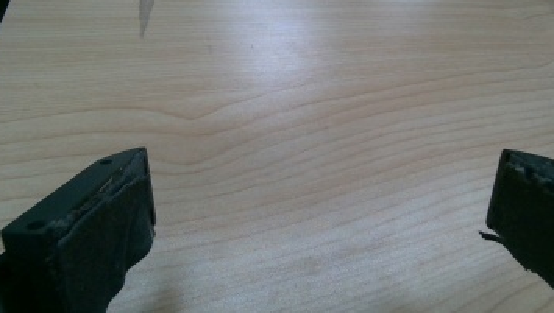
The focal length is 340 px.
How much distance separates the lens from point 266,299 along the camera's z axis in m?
0.10

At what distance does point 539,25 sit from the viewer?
0.23m

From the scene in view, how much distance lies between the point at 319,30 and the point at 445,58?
7.6 centimetres

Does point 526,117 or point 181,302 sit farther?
point 526,117

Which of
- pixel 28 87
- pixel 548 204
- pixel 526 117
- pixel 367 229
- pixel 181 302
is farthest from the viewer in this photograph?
pixel 526 117

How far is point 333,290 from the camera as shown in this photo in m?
0.10

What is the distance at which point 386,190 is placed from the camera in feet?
0.43

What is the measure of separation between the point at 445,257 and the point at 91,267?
107 mm

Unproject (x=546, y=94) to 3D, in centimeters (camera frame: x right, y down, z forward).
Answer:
(15.0, -3.5, 18.2)

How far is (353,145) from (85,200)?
10.6 cm

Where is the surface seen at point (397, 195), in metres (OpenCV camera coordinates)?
(0.047, 0.015, 0.130)

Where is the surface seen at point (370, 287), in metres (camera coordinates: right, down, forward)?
(0.030, 0.042, 0.107)

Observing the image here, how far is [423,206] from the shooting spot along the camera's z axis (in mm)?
128

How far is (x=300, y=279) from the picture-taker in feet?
0.35

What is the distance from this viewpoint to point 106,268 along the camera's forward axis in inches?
2.68

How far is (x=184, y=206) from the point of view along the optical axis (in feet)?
0.39

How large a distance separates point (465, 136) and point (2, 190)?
18.5cm

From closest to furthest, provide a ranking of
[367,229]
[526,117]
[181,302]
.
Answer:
[181,302], [367,229], [526,117]

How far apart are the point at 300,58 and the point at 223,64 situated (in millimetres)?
41

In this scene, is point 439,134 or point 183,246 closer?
point 183,246

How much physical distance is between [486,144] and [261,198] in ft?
0.35

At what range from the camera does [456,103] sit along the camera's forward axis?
16.9 centimetres

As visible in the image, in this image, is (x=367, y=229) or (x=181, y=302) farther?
(x=367, y=229)
